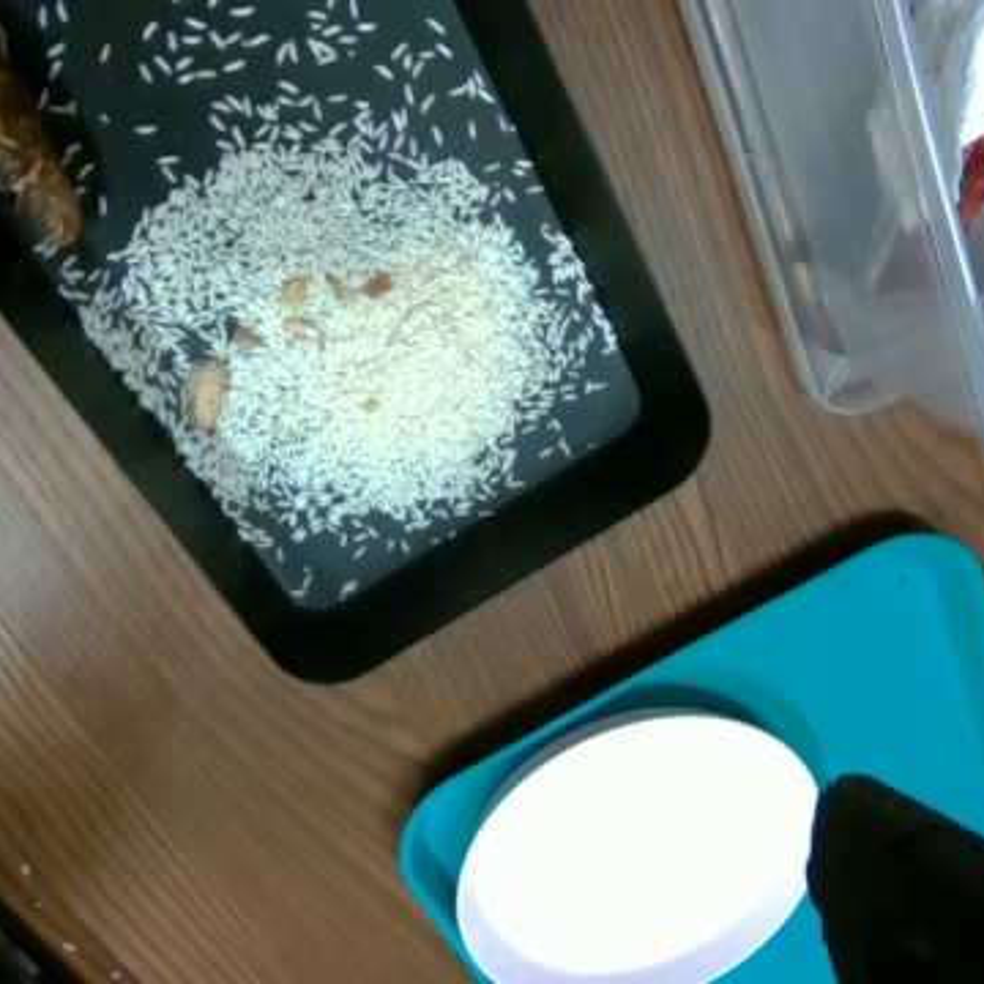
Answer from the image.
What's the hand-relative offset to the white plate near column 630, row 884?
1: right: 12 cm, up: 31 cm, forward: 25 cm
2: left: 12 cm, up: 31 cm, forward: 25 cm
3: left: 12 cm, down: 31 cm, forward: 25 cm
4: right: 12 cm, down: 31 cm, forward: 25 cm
4
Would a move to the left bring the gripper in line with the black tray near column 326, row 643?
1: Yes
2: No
1
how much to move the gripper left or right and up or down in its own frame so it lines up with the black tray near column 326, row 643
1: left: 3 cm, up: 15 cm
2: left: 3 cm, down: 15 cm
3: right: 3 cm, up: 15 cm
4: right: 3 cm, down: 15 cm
2
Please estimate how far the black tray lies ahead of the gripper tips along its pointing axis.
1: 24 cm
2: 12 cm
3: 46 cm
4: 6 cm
1
